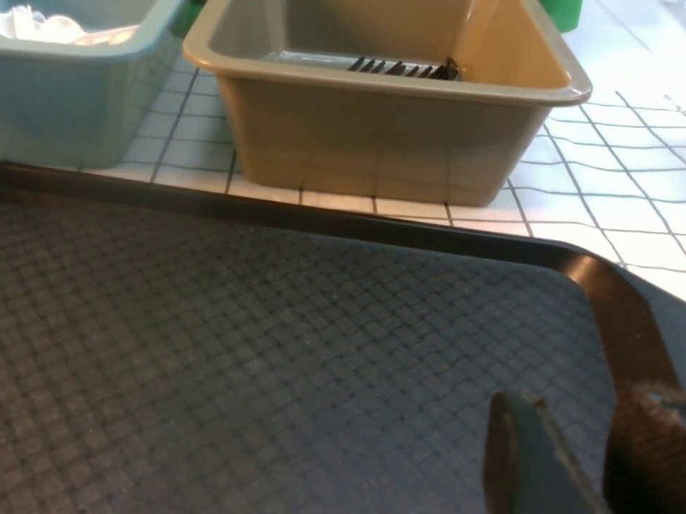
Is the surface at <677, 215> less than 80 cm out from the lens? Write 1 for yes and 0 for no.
1

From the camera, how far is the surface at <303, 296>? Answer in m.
0.346 m from the camera.

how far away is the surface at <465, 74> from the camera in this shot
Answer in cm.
Estimated at 59.5 cm.

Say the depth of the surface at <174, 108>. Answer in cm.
I'd estimate 51.3 cm.

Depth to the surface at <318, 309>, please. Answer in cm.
Its depth is about 33.9 cm.

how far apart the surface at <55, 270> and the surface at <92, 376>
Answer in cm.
The distance is about 8.2 cm.

